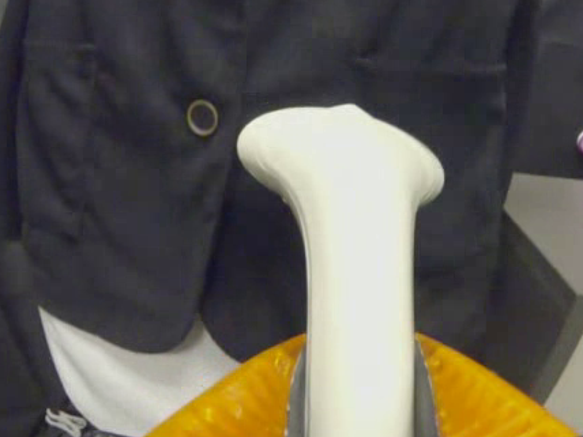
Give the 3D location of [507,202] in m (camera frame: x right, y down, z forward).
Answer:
(0.187, -0.013, 0.351)

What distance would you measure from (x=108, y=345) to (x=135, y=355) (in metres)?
0.024

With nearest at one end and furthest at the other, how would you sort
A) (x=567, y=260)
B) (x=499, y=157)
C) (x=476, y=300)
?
(x=567, y=260), (x=499, y=157), (x=476, y=300)

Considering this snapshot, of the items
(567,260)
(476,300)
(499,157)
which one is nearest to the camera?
(567,260)

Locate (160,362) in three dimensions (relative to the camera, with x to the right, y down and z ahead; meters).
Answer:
(-0.104, 0.128, 0.309)

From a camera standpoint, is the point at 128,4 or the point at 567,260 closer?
the point at 567,260

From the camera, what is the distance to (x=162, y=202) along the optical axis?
0.928ft

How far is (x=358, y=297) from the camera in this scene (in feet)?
0.419

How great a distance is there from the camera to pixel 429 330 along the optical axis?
28.8cm

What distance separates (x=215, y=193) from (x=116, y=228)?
0.080 m

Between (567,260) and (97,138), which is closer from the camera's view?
(567,260)

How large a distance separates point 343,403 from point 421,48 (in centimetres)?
23.7

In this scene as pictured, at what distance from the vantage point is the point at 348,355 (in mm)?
118

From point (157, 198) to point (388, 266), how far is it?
0.194 metres

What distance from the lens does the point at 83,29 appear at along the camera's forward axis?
0.265 m

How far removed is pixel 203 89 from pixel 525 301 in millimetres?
259

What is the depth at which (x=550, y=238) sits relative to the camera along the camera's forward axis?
0.880ft

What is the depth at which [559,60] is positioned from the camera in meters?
0.672

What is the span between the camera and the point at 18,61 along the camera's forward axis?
0.954 feet

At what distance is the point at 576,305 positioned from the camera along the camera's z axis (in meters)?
0.194

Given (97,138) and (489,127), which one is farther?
(97,138)

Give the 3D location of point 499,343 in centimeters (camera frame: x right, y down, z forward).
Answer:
(14.4, 10.9, 28.1)

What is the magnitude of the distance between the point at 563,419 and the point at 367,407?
9.09 inches
